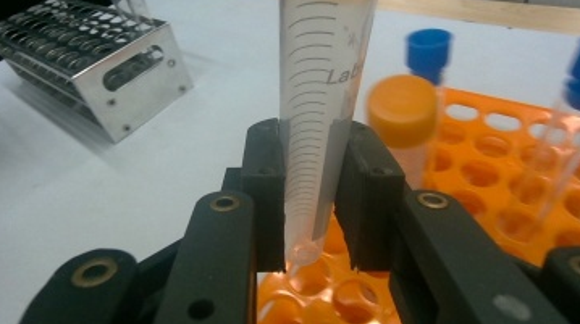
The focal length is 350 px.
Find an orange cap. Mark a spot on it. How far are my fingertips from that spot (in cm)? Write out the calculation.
Where the fingertips would meet: pixel (309, 179), depth ≈ 11.2 cm
Orange cap: pixel (403, 97), depth ≈ 10.0 cm
Ahead = object depth - fingertip depth = 10.0 - 11.2 = -1.2 cm
Right of the fingertips ≈ 2.6 cm
Down from the fingertips ≈ -2.5 cm
Total distance = √(ahead² + right² + down²) = √((-1.2)² + 2.6² + (-2.5)²) = 3.8 cm
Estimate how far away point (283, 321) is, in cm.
14.4
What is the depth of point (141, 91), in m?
0.330
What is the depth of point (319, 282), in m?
0.153
